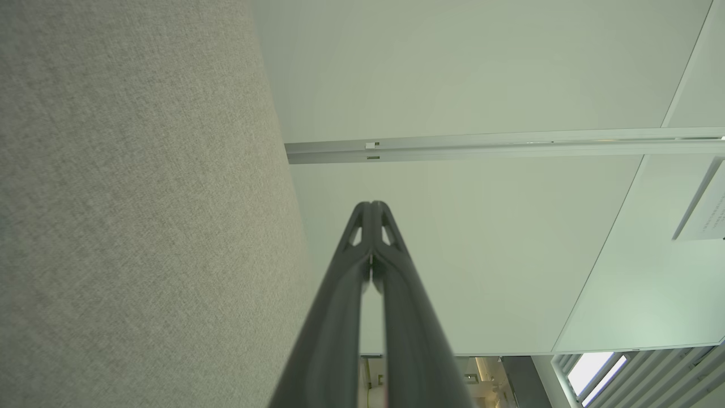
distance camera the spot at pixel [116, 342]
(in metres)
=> 0.141
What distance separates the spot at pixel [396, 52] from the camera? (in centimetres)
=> 56.3
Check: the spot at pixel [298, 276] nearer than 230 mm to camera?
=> No.
